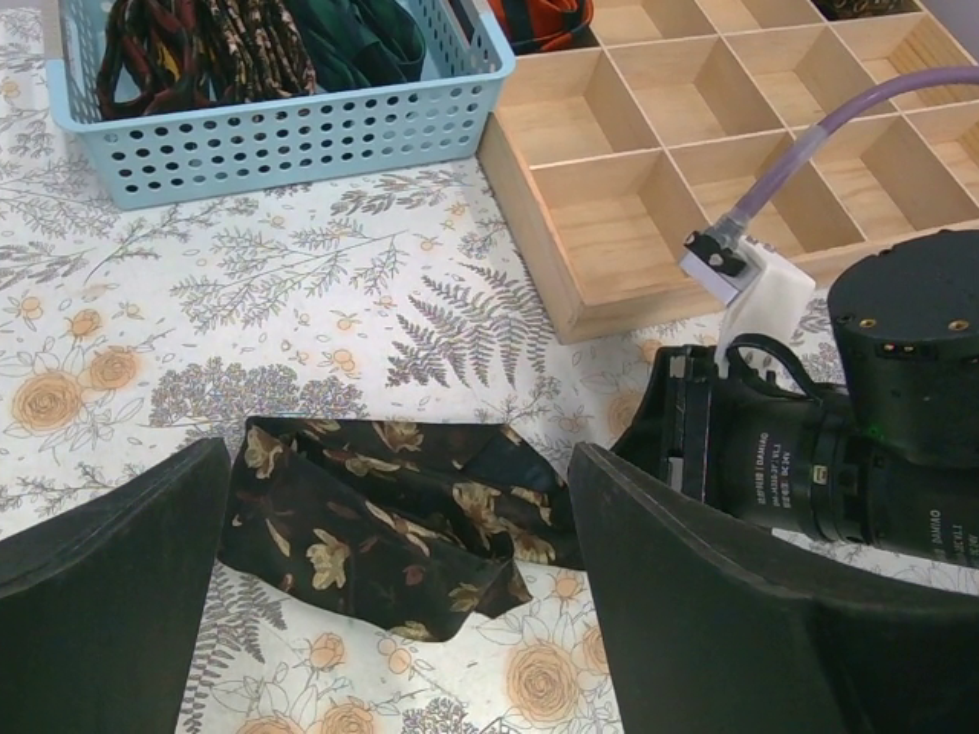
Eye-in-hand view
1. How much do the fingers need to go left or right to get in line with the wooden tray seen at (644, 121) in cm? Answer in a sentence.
Compared with the fingertips, the wooden tray sits off to the side by 17.4 centimetres to the right.
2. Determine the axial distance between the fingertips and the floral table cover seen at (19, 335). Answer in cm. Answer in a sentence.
The along-axis distance from the fingertips to the floral table cover works out to 19.8 centimetres.
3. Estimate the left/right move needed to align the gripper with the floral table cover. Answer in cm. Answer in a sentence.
Compared with the fingertips, the floral table cover sits off to the side by 24.3 centimetres to the left.
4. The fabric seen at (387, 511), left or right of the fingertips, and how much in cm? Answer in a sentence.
The lateral move that lines the hand up with the fabric seen at (387, 511) is 1.0 centimetres to the left.
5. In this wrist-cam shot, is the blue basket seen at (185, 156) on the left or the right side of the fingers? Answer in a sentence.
To grasp the blue basket, the jaws have to slide left.
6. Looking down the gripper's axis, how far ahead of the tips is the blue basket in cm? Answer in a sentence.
Counting only the direction the gripper points, the blue basket is ahead of the jaw tips by 29.9 centimetres.
